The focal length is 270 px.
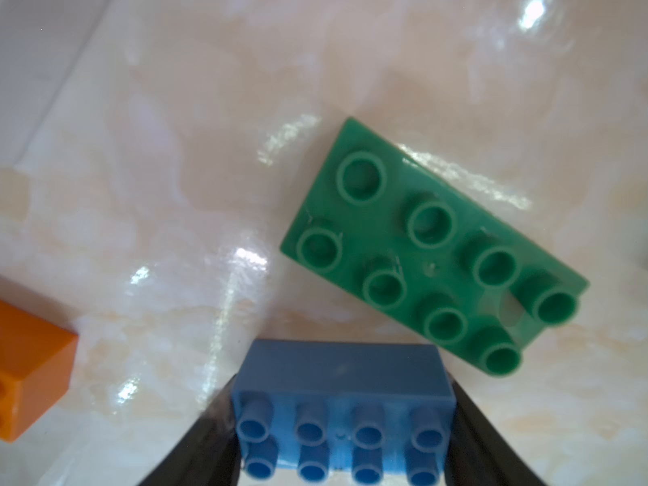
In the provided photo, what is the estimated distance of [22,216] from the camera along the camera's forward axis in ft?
0.298

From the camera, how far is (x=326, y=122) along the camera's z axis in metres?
0.072

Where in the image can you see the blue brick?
(343, 369)

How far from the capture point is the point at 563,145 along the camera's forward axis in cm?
6.6

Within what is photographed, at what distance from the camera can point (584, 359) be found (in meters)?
0.089

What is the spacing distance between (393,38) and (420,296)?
58 mm

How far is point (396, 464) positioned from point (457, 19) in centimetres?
11.1

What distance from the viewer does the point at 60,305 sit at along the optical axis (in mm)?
103

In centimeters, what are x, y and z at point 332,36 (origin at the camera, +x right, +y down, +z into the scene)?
(0.2, -4.7, 6.5)

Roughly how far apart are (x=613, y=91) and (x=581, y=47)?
1.3 centimetres

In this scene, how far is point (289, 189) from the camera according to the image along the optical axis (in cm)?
7.9

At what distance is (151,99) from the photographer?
0.244 ft

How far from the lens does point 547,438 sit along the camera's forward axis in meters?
0.103

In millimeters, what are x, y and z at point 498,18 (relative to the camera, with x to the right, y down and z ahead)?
(40, -48, 59)

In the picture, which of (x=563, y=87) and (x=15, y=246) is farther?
(x=15, y=246)

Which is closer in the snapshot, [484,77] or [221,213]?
[484,77]

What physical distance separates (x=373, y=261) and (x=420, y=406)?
0.139 ft
